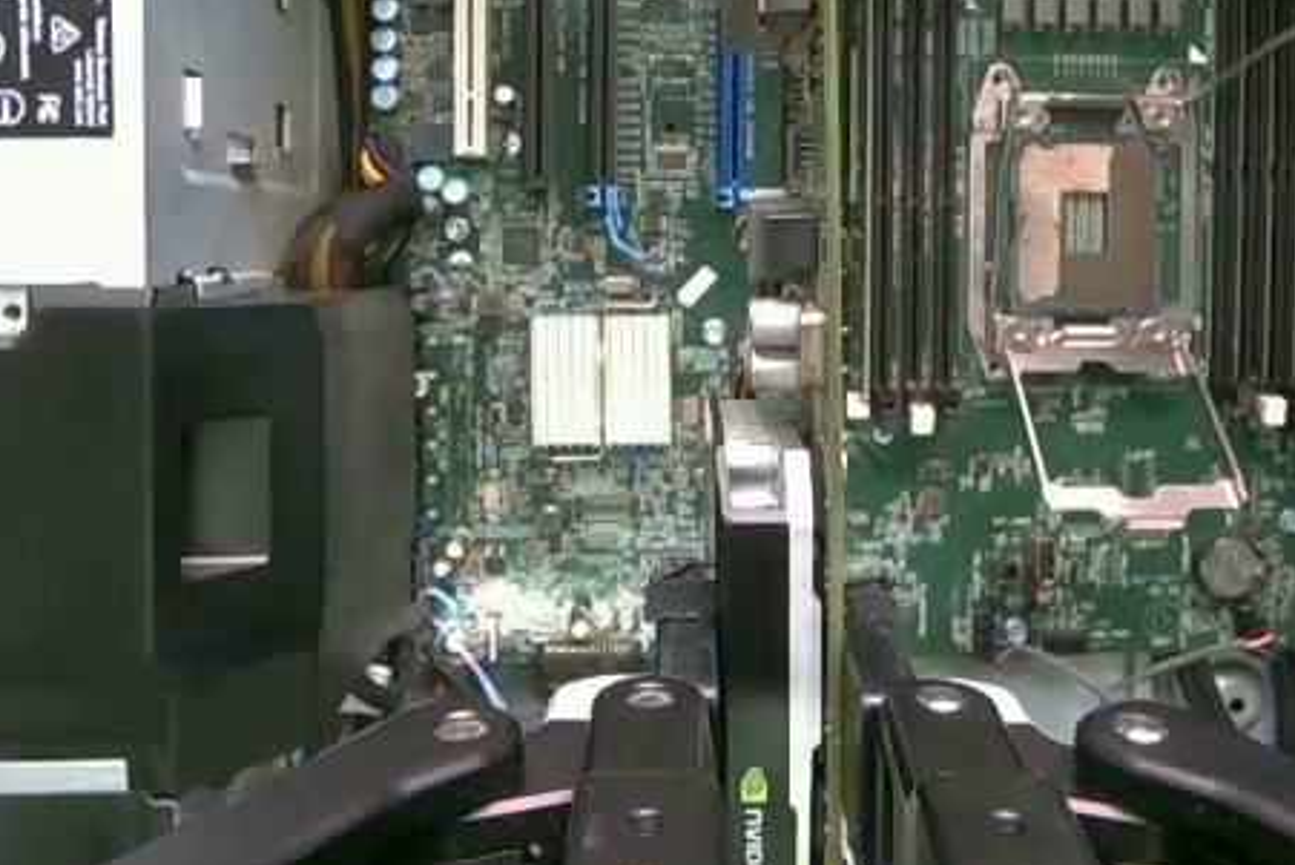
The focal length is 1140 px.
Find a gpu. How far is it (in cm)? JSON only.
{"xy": [762, 668], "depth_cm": 12.8}
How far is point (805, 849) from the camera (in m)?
0.126
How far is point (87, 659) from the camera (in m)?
0.216
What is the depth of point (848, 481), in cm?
37.1
